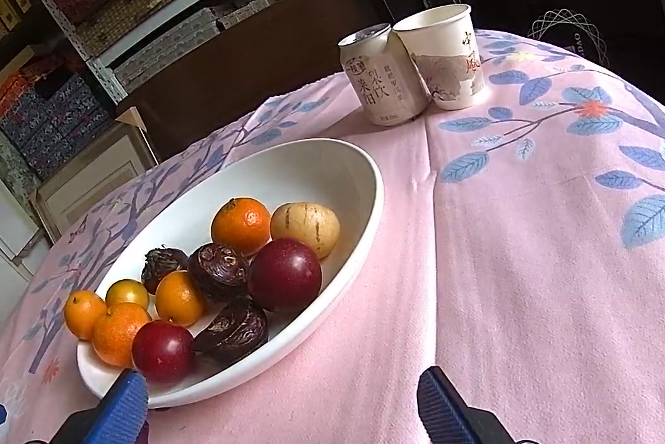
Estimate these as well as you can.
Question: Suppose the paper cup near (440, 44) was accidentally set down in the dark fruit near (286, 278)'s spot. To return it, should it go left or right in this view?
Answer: Right.

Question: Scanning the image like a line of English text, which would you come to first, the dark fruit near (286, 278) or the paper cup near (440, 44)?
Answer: The dark fruit.

